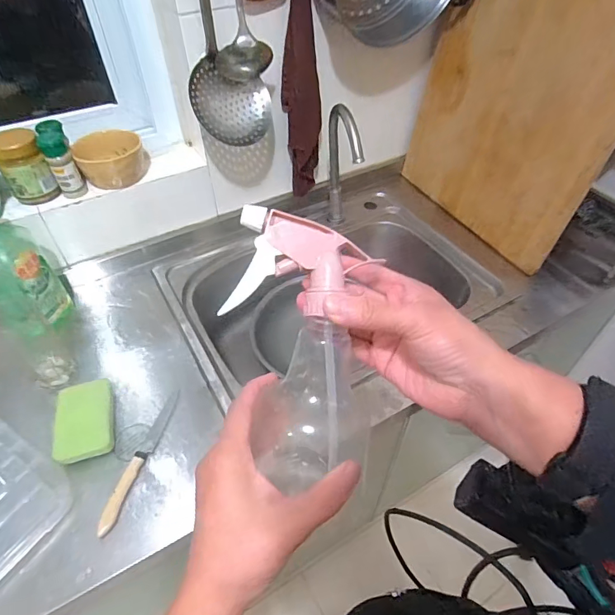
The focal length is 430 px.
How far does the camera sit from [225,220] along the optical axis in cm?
92.3

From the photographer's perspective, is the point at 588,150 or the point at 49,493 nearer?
the point at 49,493

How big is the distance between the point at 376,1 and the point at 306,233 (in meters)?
0.74

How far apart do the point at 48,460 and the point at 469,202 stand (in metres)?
0.87

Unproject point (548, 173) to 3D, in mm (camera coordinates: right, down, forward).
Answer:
(410, -229, 732)

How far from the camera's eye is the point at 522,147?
0.76m

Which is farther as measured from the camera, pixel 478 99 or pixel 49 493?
pixel 478 99

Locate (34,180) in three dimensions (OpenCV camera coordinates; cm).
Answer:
(-44.9, -20.8, 70.8)

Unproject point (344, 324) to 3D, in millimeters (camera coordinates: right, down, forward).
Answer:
(22, 10, 258)

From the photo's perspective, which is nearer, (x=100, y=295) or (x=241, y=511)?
(x=241, y=511)

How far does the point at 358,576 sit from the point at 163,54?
4.076ft

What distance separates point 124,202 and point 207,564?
0.78 m

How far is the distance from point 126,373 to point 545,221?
0.77 meters

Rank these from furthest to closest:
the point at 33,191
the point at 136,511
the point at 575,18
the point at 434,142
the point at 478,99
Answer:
the point at 434,142
the point at 478,99
the point at 33,191
the point at 575,18
the point at 136,511

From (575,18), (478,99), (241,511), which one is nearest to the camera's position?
(241,511)

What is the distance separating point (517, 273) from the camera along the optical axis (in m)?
0.85

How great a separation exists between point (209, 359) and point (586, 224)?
0.73m

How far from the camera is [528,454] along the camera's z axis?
0.25 m

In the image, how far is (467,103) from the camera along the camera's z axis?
822mm

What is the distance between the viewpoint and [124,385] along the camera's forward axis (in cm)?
68.0

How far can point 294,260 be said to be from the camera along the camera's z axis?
0.890 ft

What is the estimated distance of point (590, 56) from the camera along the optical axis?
627 mm

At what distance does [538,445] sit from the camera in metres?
0.24
